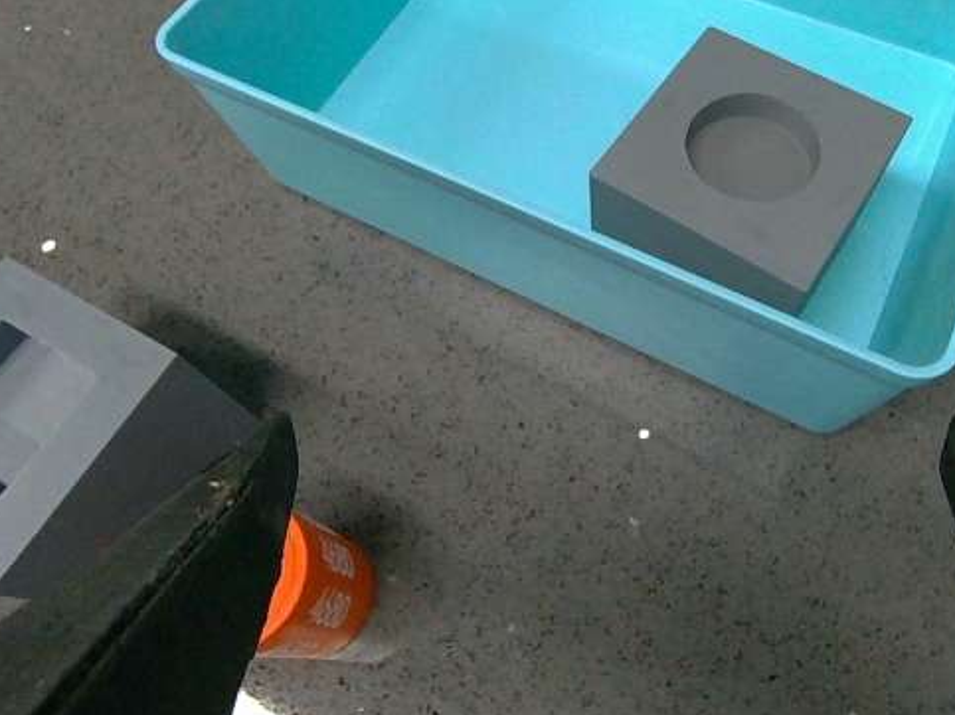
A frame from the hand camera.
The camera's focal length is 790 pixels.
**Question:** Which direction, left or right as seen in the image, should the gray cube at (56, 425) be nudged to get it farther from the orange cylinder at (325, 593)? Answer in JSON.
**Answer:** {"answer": "left"}

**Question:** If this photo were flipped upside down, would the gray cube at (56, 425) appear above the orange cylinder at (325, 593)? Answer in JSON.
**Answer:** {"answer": "no"}

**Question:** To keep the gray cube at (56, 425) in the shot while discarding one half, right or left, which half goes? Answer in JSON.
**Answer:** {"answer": "right"}

